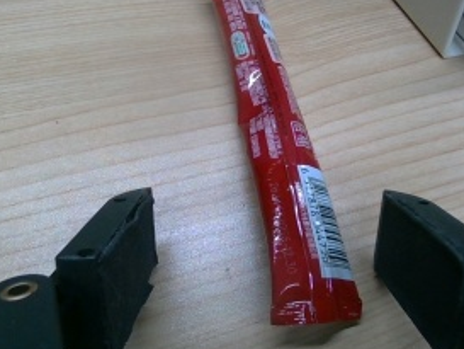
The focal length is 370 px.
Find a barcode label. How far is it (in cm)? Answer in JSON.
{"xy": [322, 218], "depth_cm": 10.2}
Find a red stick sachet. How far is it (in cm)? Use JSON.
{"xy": [315, 295], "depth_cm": 9.2}
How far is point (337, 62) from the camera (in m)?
0.153
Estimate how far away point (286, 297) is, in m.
0.093
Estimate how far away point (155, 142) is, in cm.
13.0
